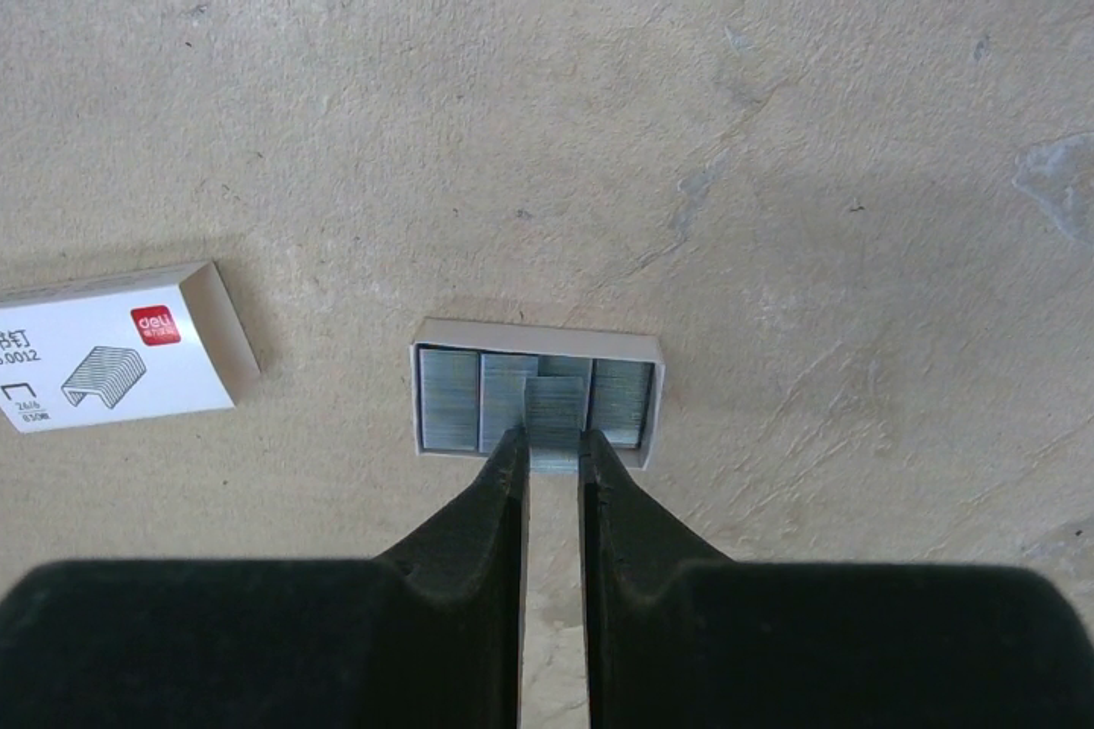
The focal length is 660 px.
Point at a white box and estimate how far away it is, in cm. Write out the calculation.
Position in the image: (113, 348)
Endpoints: (89, 280), (112, 421)
Size in pixels = √((112 - 89)² + (421 - 280)²) = 143 px
Actual size ≈ 3.2 cm
Distance = focal length × actual size / size in pixels = 660 × 3.2 / 143 = 14.8 cm
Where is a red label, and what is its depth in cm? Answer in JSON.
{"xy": [158, 330], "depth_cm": 13.7}
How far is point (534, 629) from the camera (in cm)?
20.5
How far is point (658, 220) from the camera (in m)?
0.140
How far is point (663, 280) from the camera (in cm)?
14.7
